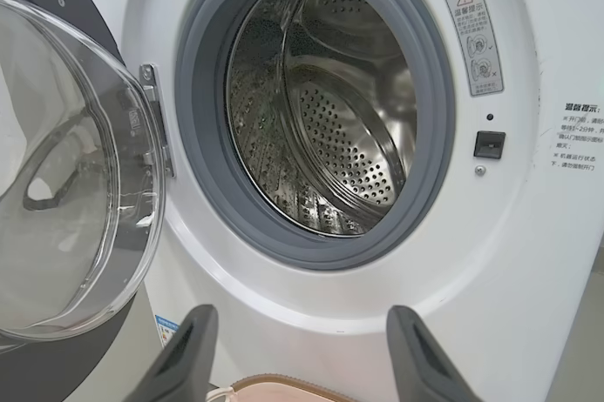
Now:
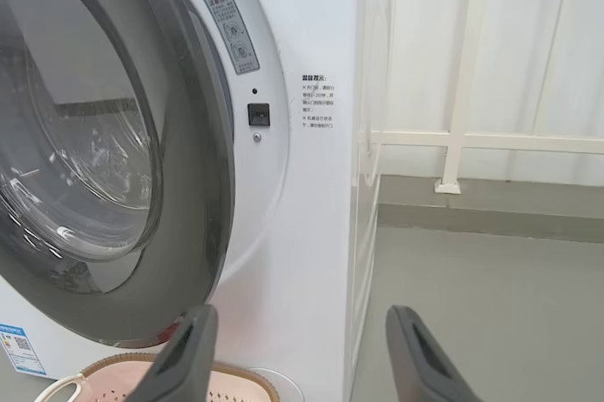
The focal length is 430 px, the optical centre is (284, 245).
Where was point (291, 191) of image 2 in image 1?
[513, 239]
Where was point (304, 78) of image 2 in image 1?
[568, 108]
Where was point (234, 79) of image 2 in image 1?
[466, 101]
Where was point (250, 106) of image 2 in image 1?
[480, 134]
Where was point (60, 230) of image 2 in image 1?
[236, 240]
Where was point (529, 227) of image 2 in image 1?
out of view
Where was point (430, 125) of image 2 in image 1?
out of view
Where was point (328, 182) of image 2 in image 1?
[568, 235]
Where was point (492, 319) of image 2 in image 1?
out of view
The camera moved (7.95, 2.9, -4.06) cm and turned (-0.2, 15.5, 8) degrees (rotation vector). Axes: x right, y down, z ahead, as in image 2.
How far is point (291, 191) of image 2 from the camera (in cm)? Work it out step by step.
Match in image 1: (513, 239)
Lens distortion: small
Corrected for the turn = (513, 239) rotated by (0.2, -15.5, -8) degrees = (377, 217)
Shift in x = 377 − 291 = 86 px
Pixels from centre = 377 − 284 = 93 px
Depth = (focal length × move right − pixels from centre × move ahead) ÷ shift = (430 × 7.95 − 93 × (-4.06)) ÷ 86 = (3418.5 − (-377.58)) ÷ 86 = 3796.08 ÷ 86 = 44.1 cm
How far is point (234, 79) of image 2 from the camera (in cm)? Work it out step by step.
Match in image 1: (466, 101)
Lens distortion: small
Corrected for the turn = (466, 101) rotated by (0.2, -15.5, -8) degrees = (321, 94)
Shift in x = 321 − 234 = 87 px
Pixels from centre = 321 − 284 = 37 px
Depth = (focal length × move right − pixels from centre × move ahead) ÷ shift = (430 × 7.95 − 37 × (-4.06)) ÷ 87 = (3418.5 − (-150.22)) ÷ 87 = 3568.72 ÷ 87 = 41.0 cm
